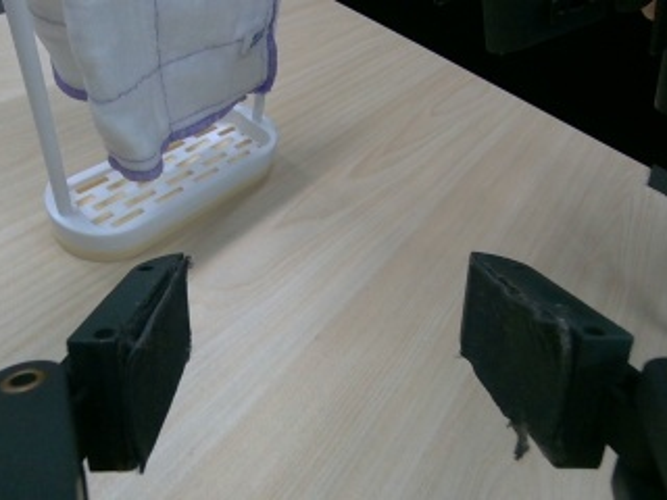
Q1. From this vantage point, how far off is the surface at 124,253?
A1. 24.7 centimetres

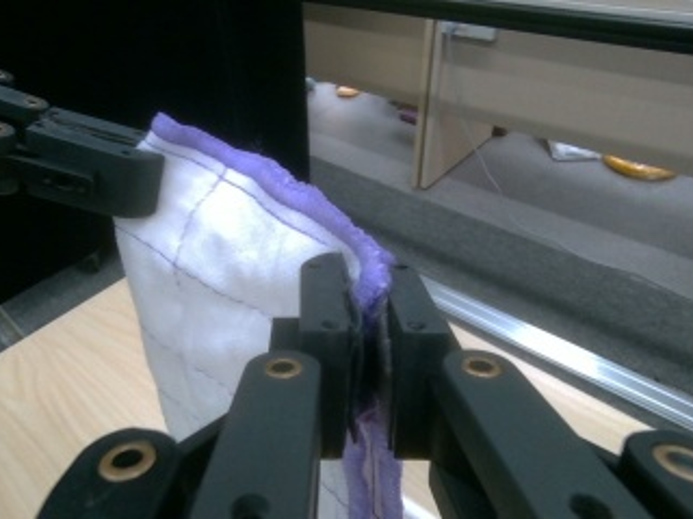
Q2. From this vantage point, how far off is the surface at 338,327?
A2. 7.7 centimetres

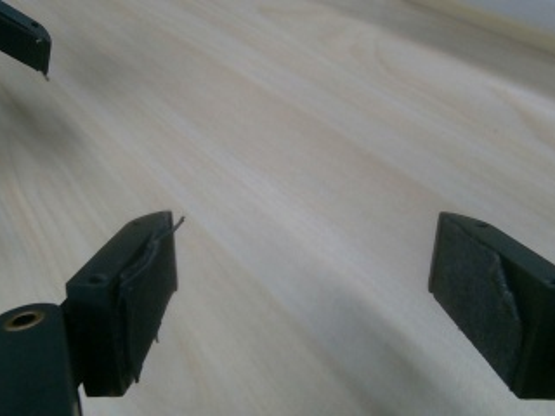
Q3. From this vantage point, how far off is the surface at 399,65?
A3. 20.3 centimetres

